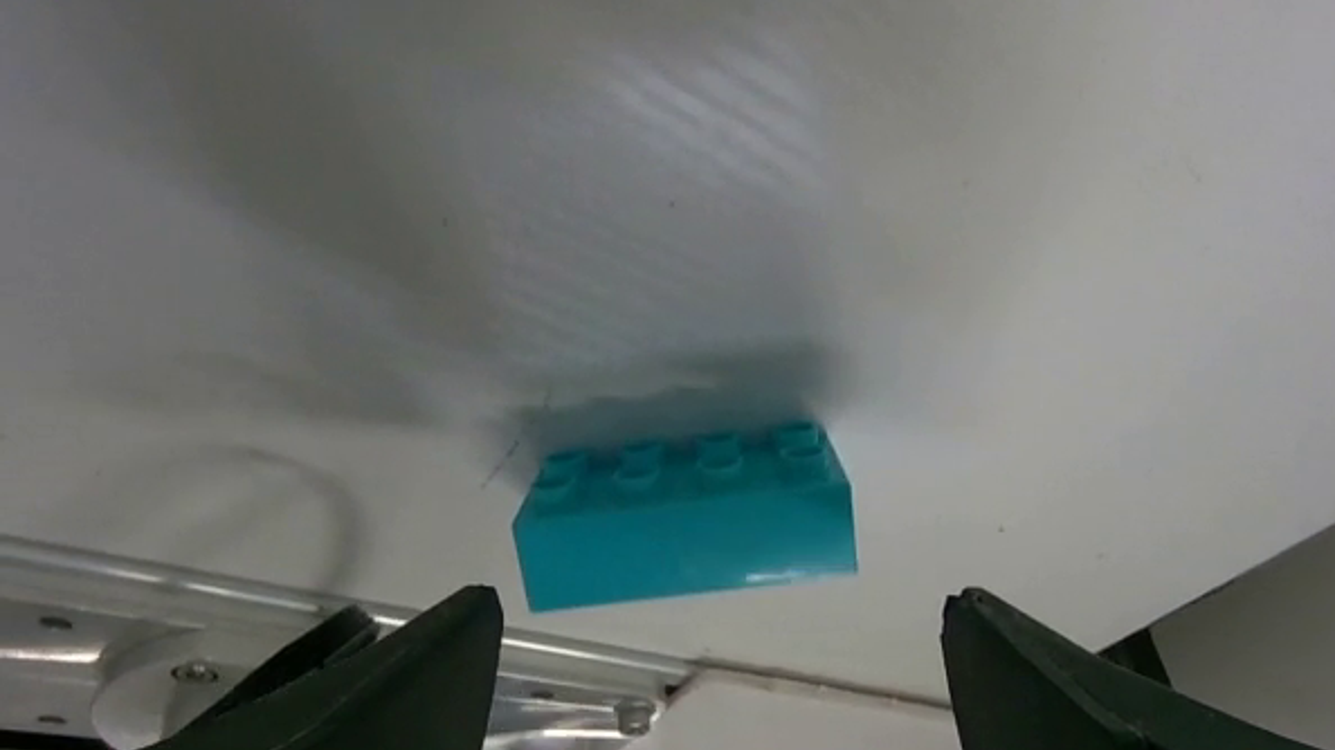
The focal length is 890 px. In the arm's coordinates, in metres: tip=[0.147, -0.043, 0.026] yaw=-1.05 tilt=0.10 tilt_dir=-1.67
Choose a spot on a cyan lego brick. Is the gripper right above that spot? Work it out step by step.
Cyan lego brick: at (715, 510)
Going straight down, the gripper lands at: (710, 500)
Gap right in the picture: about 0.000 m
Gap up in the picture: about -0.001 m
Picture right, in the arm's axes = (cos(yaw), sin(yaw)) = (cos(-1.05), sin(-1.05)) = (0.498, -0.867)
Picture up, in the arm's axes = (-sin(yaw), cos(yaw)) = (0.867, 0.498)
Move = gap right * picture right + gap up * picture up = 0.000 * (0.498, -0.867) + (-0.001) * (0.867, 0.498) = (-0.001, 0.000) m
Goal = tip + move = (0.147, -0.043) + (-0.001, 0.000) = (0.146, -0.043) m
Distance to move = sqrt((-0.001)^2 + 0.000^2) = 0.001 m
Lined up (within 0.02 m)? 0.001 < 0.02, so yes
